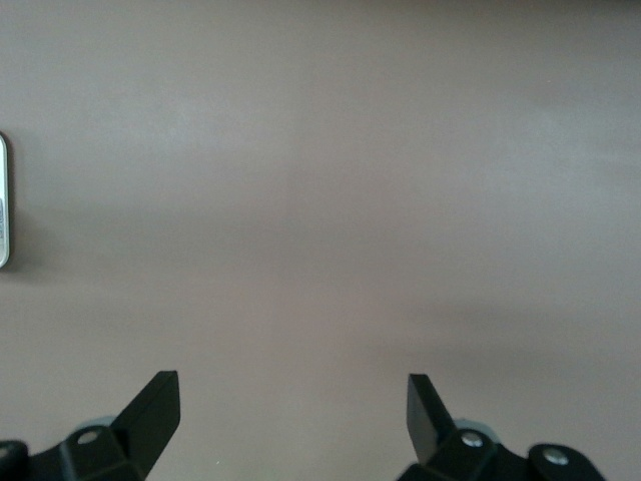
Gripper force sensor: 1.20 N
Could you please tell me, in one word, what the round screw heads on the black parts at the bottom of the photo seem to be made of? Metal
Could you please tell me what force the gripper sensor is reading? It reads 1.20 N.
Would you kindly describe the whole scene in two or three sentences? The photo shows a mostly empty, plain greyish-beige surface with soft patches of light and shadow. Two black gripper fingers reach in from the bottom corners. A pale object with a rounded outline is partly visible at the left edge.
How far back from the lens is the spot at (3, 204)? 58.0 cm.
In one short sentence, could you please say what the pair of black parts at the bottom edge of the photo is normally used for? They are gripper fingers, normally used for grasping and holding objects.
